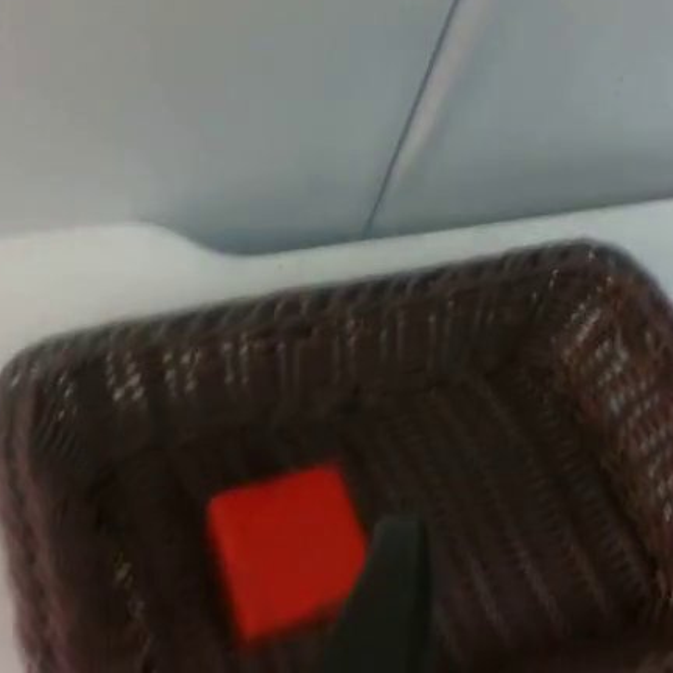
What width must the gripper clear to close on the red cube?
Options: 107 millimeters | 52 millimeters | 12 millimeters | 25 millimeters
52 millimeters
Need depth of the red cube from the camera.
Options: 343 millimeters | 546 millimeters
343 millimeters
